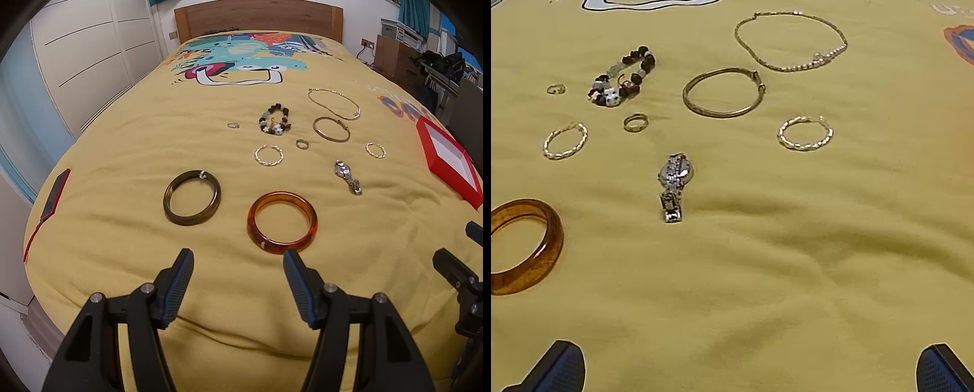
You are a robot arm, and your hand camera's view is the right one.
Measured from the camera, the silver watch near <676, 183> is 255 mm away.
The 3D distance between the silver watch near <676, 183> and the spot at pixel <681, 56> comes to 176 mm.
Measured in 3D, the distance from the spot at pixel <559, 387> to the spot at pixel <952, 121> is 316 mm.
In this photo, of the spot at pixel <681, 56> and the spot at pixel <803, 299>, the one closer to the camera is the spot at pixel <803, 299>.
